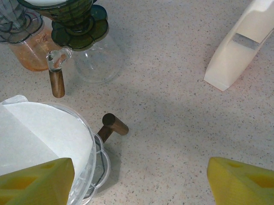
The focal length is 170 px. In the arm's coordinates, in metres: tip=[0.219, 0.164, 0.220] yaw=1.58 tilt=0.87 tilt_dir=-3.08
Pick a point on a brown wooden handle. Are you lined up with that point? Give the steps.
Brown wooden handle: at (112, 126)
Spot straight below the gripper: (147, 173)
Error right in the image ≈ -0.045 m
Error up in the image ≈ 0.057 m
Image right, in the arm's axes = (cos(yaw), sin(yaw)) = (cos(1.58), sin(1.58)) = (-0.009, 1.000)
Image up, in the arm's axes = (-sin(yaw), cos(yaw)) = (-1.000, -0.009)
Move = error right · image right + error up · image up = -0.045 · (-0.009, 1.000) + 0.057 · (-1.000, -0.009) = (-0.057, -0.046) m
Target = tip + move = (0.219, 0.164) + (-0.057, -0.046) = (0.162, 0.118) m
Length of the move = √((-0.057)² + (-0.046)²) = 0.073 m
Lined up (within 0.02 m)? 0.073 ≥ 0.02, so no
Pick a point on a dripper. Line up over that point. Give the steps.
Dripper: at (93, 147)
Spot straight below the gripper: (147, 173)
Error right in the image ≈ -0.040 m
Error up in the image ≈ 0.016 m
Image right, in the arm's axes = (cos(yaw), sin(yaw)) = (cos(1.58), sin(1.58)) = (-0.009, 1.000)
Image up, in the arm's axes = (-sin(yaw), cos(yaw)) = (-1.000, -0.009)
Move = error right · image right + error up · image up = -0.040 · (-0.009, 1.000) + 0.016 · (-1.000, -0.009) = (-0.016, -0.040) m
Target = tip + move = (0.219, 0.164) + (-0.016, -0.040) = (0.203, 0.124) m
Length of the move = √((-0.016)² + (-0.040)²) = 0.043 m
Already lined up (within 0.02 m)? 0.043 ≥ 0.02, so no
